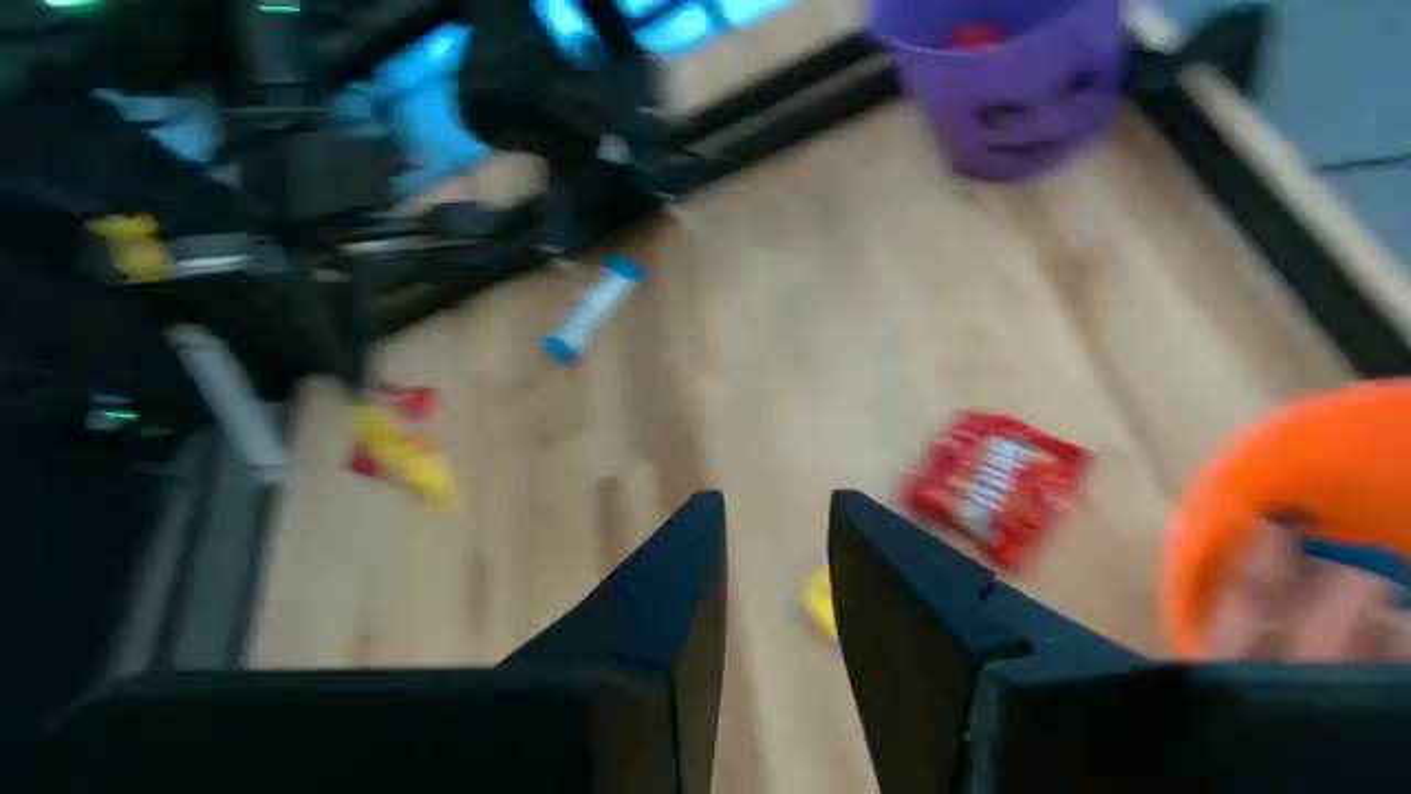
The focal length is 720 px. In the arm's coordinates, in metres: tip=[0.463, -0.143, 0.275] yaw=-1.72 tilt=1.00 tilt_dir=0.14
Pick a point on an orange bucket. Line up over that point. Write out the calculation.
Orange bucket: pixel (1319, 462)
Spot straight below the gripper: (989, 744)
Error right in the picture ~ 0.136 m
Error up in the picture ~ 0.074 m
Picture right, in the arm's axes = (cos(yaw), sin(yaw)) = (cos(-1.72), sin(-1.72)) = (-0.149, -0.989)
Picture up, in the arm's axes = (-sin(yaw), cos(yaw)) = (0.989, -0.149)
Move = error right * picture right + error up * picture up = 0.136 * (-0.149, -0.989) + 0.074 * (0.989, -0.149) = (0.053, -0.146) m
Target = tip + move = (0.463, -0.143) + (0.053, -0.146) = (0.516, -0.289) m
Distance to move = sqrt(0.053**2 + (-0.146)**2) = 0.155 m
Lined up before the move (within 0.02 m)? 0.155 >= 0.02, so no
